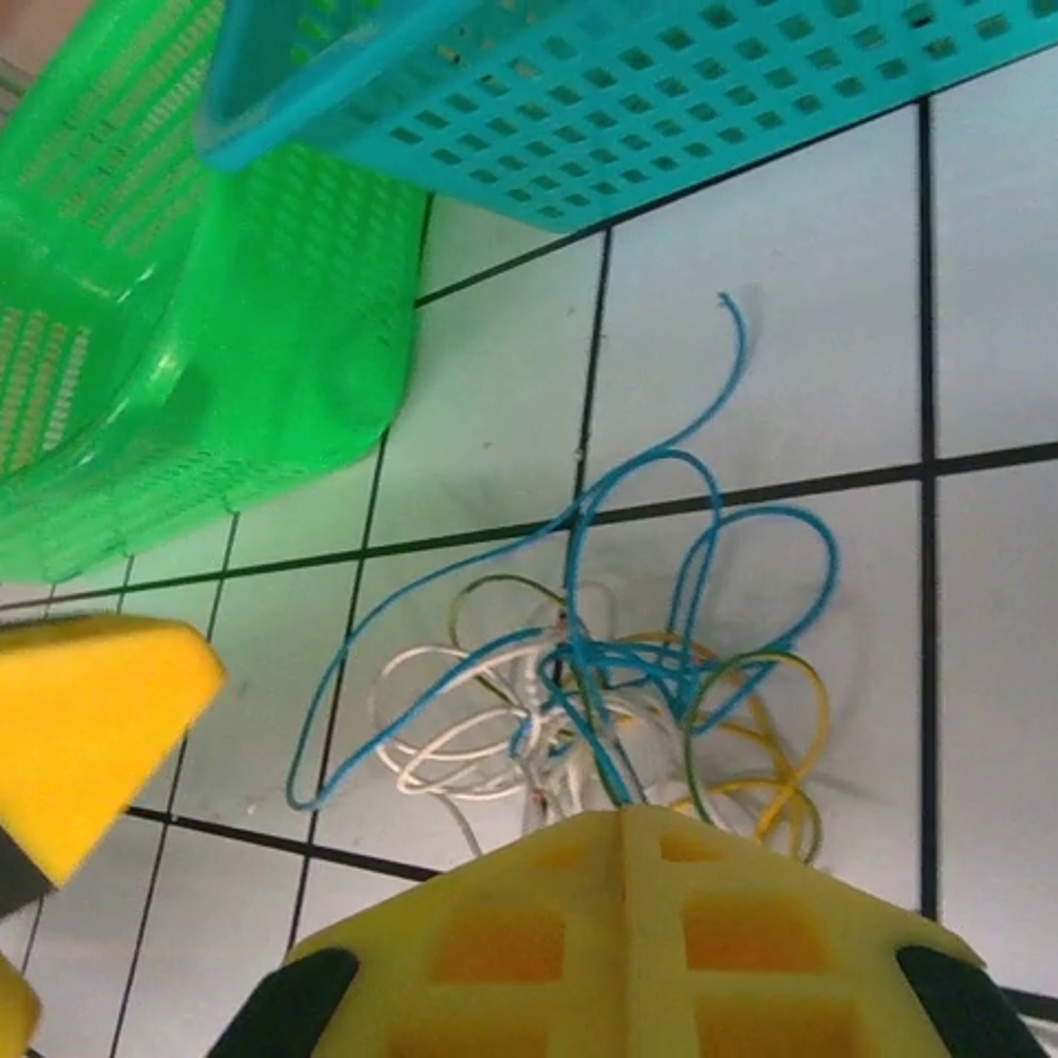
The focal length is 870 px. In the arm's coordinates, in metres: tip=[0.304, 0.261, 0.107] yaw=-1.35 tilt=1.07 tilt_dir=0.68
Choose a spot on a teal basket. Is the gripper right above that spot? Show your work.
Teal basket: at (779, 89)
Spot straight below the gripper: (944, 890)
Gap right in the picture ≈ 0.007 m, ignoring height (the point only appears left of the landing spot because of the viewpoint)
Gap up in the picture ≈ 0.173 m
Picture right, in the arm's axes = (cos(yaw), sin(yaw)) = (cos(-1.35), sin(-1.35)) = (0.219, -0.976)
Picture up, in the arm's axes = (-sin(yaw), cos(yaw)) = (0.976, 0.219)
Move = gap right · picture right + gap up · picture up = 0.007 · (0.219, -0.976) + 0.173 · (0.976, 0.219) = (0.170, 0.031) m
New position = tip + move = (0.304, 0.261) + (0.170, 0.031) = (0.474, 0.292) m
Length of the move = √(0.170² + 0.031²) = 0.173 m
Lined up (within 0.02 m)? 0.173 ≥ 0.02, so no
